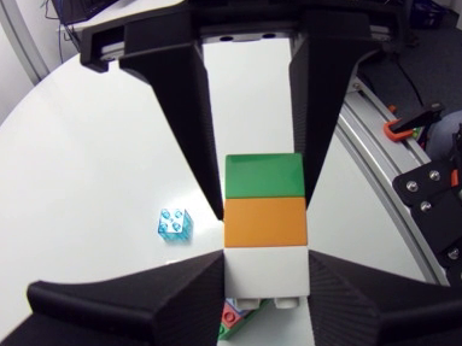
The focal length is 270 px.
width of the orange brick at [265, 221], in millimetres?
Approx. 18 mm
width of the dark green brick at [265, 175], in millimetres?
Approx. 17 mm
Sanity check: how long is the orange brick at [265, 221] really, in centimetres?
Approx. 3.0 cm
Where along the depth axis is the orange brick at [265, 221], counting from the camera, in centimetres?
Approx. 10.2 cm
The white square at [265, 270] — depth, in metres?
Approx. 0.096 m
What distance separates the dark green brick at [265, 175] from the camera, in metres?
Approx. 0.108 m
